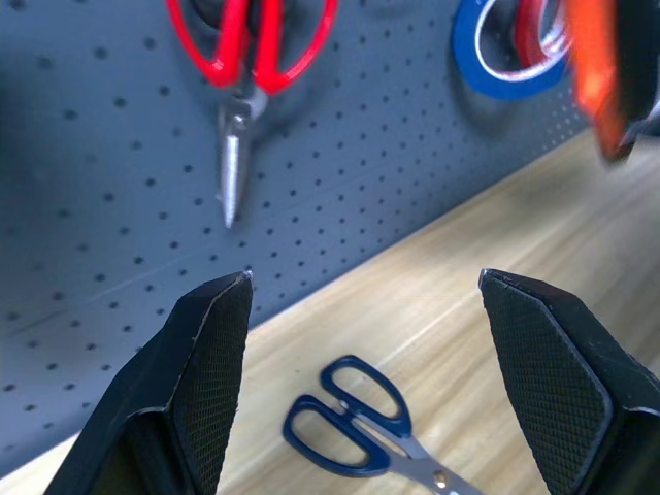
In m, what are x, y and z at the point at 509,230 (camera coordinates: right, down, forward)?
(0.193, -0.020, 0.434)

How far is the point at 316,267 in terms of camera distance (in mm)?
390

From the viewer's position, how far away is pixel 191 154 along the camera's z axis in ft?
0.854

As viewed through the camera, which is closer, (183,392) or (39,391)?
(183,392)

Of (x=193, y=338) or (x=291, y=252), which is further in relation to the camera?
(x=291, y=252)

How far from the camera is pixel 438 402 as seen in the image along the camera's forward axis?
0.294 m

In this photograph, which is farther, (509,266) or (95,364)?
(509,266)

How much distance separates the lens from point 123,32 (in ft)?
0.679

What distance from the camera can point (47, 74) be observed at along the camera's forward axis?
19.9 centimetres

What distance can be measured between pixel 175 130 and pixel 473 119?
0.311 metres

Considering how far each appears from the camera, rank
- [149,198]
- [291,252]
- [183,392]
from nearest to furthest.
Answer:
[183,392] → [149,198] → [291,252]

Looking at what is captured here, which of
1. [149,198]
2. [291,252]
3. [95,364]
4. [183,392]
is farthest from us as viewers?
[291,252]

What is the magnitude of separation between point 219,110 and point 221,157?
31 mm

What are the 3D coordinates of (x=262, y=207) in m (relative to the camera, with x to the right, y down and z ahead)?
(-0.053, -0.033, 0.320)

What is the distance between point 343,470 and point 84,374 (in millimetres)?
202

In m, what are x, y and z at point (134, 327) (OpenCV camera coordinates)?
(-0.147, 0.059, 0.305)

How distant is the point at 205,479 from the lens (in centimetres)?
6.9

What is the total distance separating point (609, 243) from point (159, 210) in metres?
0.427

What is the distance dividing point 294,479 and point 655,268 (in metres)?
0.379

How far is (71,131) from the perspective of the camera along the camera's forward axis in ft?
0.708

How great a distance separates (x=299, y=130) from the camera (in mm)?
302

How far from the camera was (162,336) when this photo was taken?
0.071 metres

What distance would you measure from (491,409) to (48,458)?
1.015 ft
